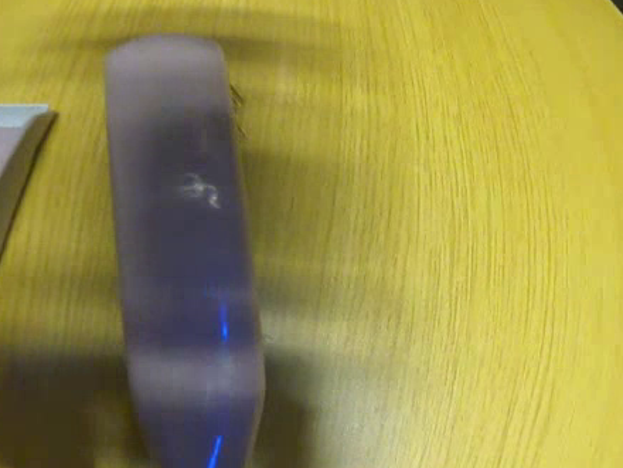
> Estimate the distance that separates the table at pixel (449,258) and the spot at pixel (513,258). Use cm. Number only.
3.1
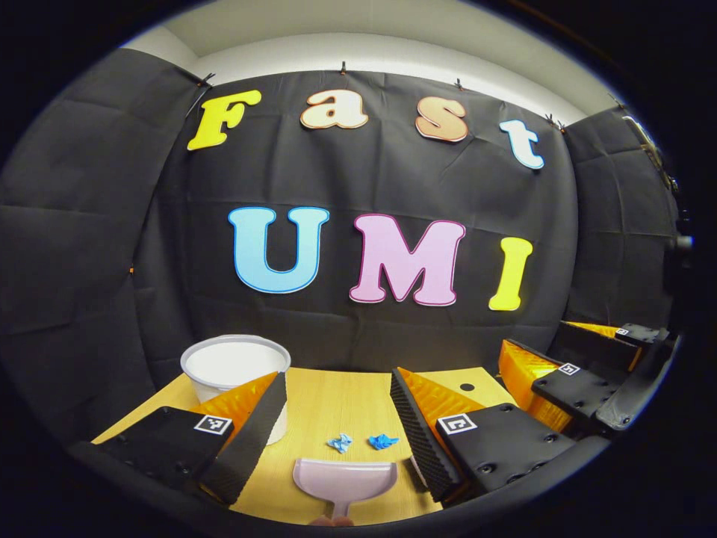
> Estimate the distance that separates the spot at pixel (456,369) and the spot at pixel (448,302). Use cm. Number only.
28.0
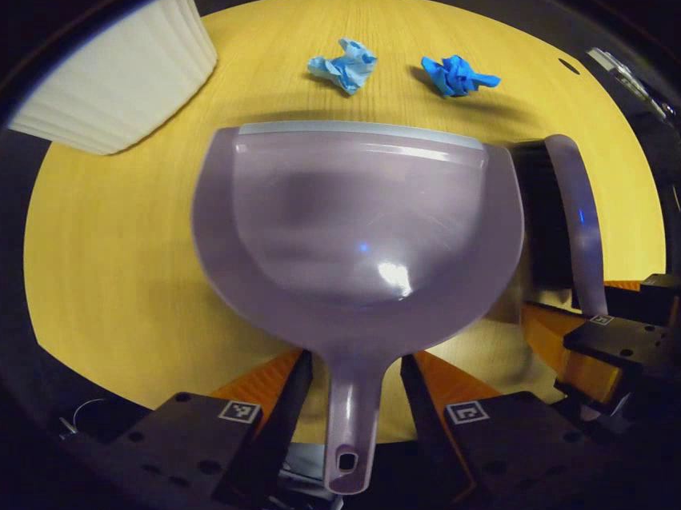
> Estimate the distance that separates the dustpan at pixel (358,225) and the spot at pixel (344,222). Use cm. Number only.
0.9
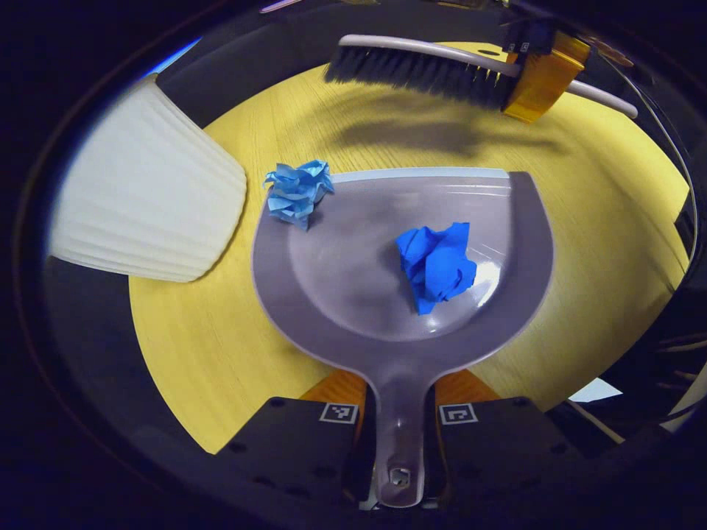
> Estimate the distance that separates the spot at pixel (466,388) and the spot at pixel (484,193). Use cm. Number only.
13.3
